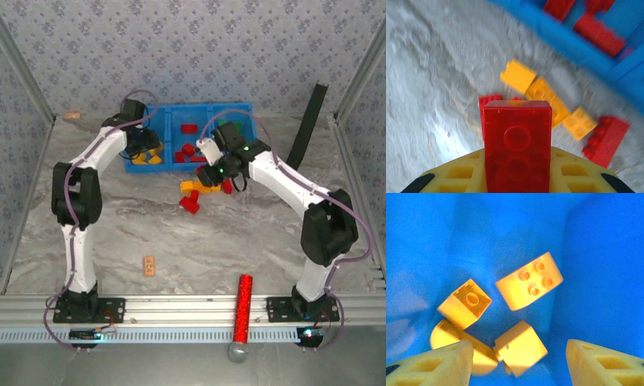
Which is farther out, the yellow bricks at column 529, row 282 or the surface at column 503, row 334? the surface at column 503, row 334
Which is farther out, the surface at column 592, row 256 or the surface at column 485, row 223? the surface at column 485, row 223
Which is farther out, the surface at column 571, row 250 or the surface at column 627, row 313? the surface at column 571, row 250
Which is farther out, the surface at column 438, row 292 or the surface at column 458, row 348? the surface at column 438, row 292
